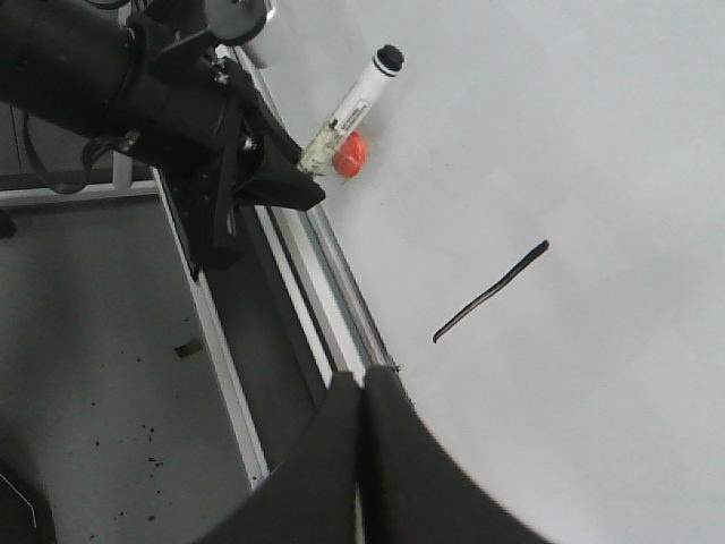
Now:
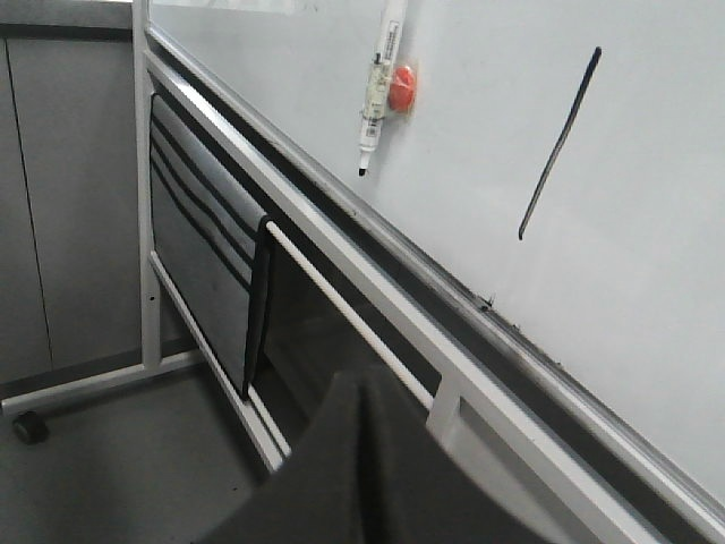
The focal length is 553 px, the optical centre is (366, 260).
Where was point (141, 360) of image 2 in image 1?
[111, 181]
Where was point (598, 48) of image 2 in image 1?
[546, 242]
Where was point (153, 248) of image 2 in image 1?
hidden
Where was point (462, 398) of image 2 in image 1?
hidden
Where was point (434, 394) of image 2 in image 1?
hidden
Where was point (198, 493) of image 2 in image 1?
[152, 317]
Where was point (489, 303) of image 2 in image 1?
[397, 368]
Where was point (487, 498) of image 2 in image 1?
on the gripper
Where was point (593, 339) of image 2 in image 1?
[464, 458]
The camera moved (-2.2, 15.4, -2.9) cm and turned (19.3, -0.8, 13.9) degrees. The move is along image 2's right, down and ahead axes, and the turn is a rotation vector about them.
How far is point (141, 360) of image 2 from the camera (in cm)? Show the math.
Match in image 1: (111, 181)
Lens distortion: small
Without the rotation = (111, 181) rotated by (-19.3, 0.8, -13.9) degrees = (125, 432)
Parallax in y = 432 - 360 = 72 px
Pixels from centre = 432 - 260 = 172 px
Depth = (focal length · move down - pixels from centre · move ahead) / parallax = (553 · 15.4 - 172 · (-2.9)) / 72 = (8516.2 - (-498.8)) / 72 = 9015 / 72 = 125.2 cm
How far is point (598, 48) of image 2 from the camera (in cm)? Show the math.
Match in image 1: (546, 242)
Lens distortion: small
Without the rotation = (546, 242) rotated by (-19.3, 0.8, -13.9) degrees = (574, 385)
Parallax in y = 385 - 48 = 337 px
Pixels from centre = 385 - 260 = 125 px
Depth = (focal length · move down - pixels from centre · move ahead) / parallax = (553 · 15.4 - 125 · (-2.9)) / 337 = (8516.2 - (-362.5)) / 337 = 8878.7 / 337 = 26.3 cm
